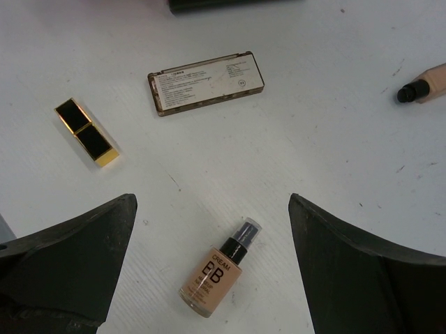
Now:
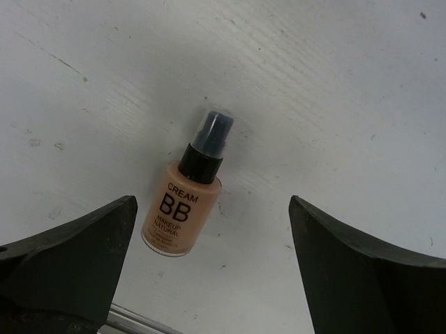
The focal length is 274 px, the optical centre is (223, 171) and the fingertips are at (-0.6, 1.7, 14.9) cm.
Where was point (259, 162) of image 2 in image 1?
[266, 267]
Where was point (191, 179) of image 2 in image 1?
[228, 256]
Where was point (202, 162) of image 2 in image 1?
[237, 247]
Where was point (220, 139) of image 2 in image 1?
[249, 238]
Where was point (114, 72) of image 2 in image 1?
[196, 190]
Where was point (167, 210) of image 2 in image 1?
[207, 272]
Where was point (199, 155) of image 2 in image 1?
[235, 242]
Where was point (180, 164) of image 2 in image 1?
[221, 248]
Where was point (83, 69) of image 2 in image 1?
[180, 184]
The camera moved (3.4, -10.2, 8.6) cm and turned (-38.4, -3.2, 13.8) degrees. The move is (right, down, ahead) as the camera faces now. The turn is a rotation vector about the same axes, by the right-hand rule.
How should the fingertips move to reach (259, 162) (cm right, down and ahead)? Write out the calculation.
In image 1: (266, 267)
Lens distortion: small
Corrected for the turn = (266, 267) rotated by (38.4, 3.2, -13.8) degrees = (282, 62)
Parallax in y = 62 - 162 = -100 px
Pixels from centre = 62 - 171 = -109 px
Depth = (focal length * move down - pixels from centre * move ahead) / parallax = (274 * (-10.2) - (-109) * 8.6) / (-100) = (-2794.8 - (-937.4)) / (-100) = -1857.4 / (-100) = 18.6 cm
Right of the camera = (x - centre x) * depth / focal length = (259 - 223) * 18.6 / 274 = 2.4 cm
Down from the camera = (y - centre y) * depth / focal length = (162 - 171) * 18.6 / 274 = -0.6 cm
Offset = (right, down, depth) - fingertips = (2.4, -0.6, 18.6) - (-0.6, 1.7, 14.9) = (3.0, -2.3, 3.7) cm
Between the fingers? no
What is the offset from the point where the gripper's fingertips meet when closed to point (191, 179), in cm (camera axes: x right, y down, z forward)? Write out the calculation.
In image 1: (228, 256)
Lens distortion: small
Corrected for the turn = (228, 256) rotated by (38.4, 3.2, -13.8) degrees = (242, 61)
Parallax in y = 61 - 179 = -118 px
Pixels from centre = 61 - 171 = -110 px
Depth = (focal length * move down - pixels from centre * move ahead) / parallax = (274 * (-10.2) - (-110) * 8.6) / (-118) = (-2794.8 - (-946)) / (-118) = -1848.8 / (-118) = 15.7 cm
Right of the camera = (x - centre x) * depth / focal length = (191 - 223) * 15.7 / 274 = -1.8 cm
Down from the camera = (y - centre y) * depth / focal length = (179 - 171) * 15.7 / 274 = 0.5 cm
Offset = (right, down, depth) - fingertips = (-1.8, 0.5, 15.7) - (-0.6, 1.7, 14.9) = (-1.2, -1.2, 0.8) cm
Between the fingers? maybe
